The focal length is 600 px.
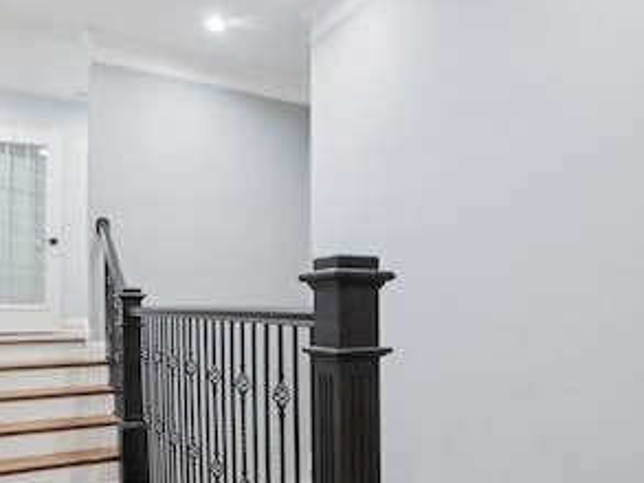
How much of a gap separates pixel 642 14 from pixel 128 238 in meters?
3.65

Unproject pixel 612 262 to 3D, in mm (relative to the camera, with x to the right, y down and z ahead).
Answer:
(1028, 78, 2036)

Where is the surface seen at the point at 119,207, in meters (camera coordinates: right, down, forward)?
(-1.46, -0.22, 4.58)

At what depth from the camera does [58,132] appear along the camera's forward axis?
231 inches

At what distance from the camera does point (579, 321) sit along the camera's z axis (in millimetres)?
2128

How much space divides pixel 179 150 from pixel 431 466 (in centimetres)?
315

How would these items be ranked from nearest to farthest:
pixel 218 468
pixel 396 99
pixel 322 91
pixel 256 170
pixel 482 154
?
pixel 218 468 → pixel 482 154 → pixel 396 99 → pixel 322 91 → pixel 256 170

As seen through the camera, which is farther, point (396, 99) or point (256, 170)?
point (256, 170)

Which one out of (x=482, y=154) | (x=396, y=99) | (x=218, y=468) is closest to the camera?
(x=218, y=468)

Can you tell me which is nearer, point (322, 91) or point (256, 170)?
point (322, 91)

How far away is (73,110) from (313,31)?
290 cm

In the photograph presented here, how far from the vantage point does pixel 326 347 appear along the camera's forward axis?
49.8 inches

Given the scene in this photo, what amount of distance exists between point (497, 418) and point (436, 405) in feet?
1.40

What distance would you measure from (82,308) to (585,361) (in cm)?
499

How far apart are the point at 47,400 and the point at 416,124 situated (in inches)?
110

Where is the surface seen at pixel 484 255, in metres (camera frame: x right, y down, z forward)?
(0.73, 0.07, 2.60)

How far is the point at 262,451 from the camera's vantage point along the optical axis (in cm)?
444

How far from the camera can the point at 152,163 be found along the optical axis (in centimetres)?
473

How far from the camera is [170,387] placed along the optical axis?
291cm

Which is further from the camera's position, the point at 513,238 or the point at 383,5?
the point at 383,5

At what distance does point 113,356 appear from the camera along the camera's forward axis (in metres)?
4.01

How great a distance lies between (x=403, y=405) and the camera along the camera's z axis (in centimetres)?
304

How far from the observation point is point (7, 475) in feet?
10.3
